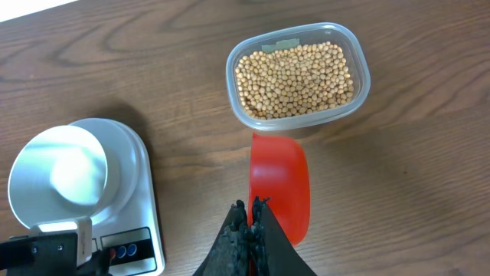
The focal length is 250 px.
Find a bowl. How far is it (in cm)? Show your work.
Pixel: (317, 33)
Edge pixels: (227, 91), (366, 63)
Span in pixels = √((366 - 227)² + (91 - 63)²) = 142 px
True span ≈ 16.2 cm
Distance = focal length × true span / span in pixels = 250 × 16.2 / 142 = 28.5 cm
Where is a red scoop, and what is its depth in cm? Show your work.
Pixel: (279, 179)
Edge pixels: (250, 188), (308, 190)
Span in pixels = √((308 - 250)² + (190 - 188)²) = 58 px
True span ≈ 2.6 cm
Distance = focal length × true span / span in pixels = 250 × 2.6 / 58 = 11.2 cm
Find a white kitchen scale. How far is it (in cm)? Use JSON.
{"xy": [125, 228], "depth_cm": 31.6}
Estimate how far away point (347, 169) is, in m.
0.33
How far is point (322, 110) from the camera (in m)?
0.29
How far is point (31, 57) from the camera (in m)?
0.42
